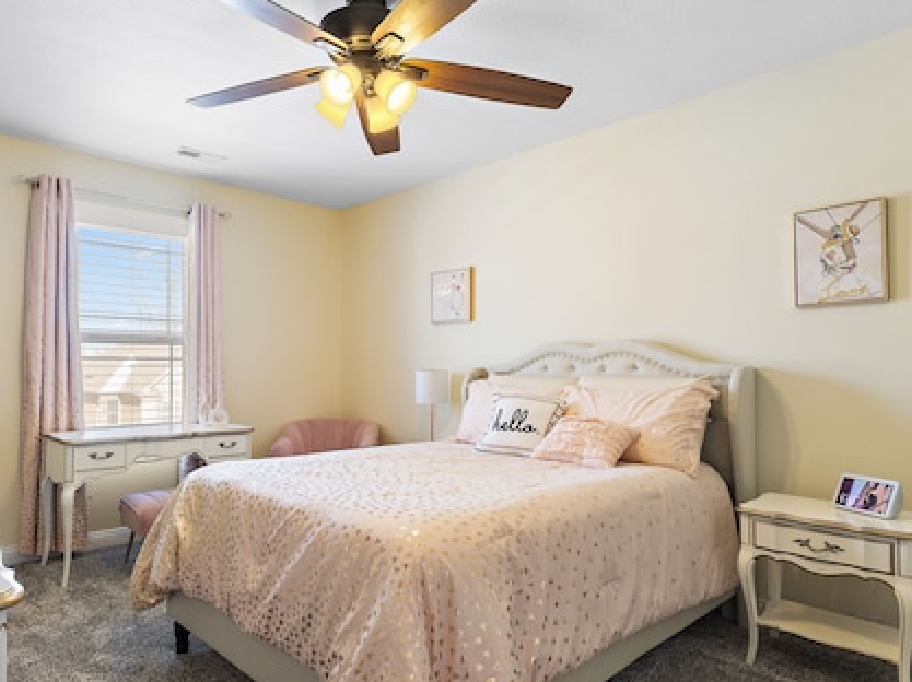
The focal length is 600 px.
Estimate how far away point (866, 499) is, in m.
2.296
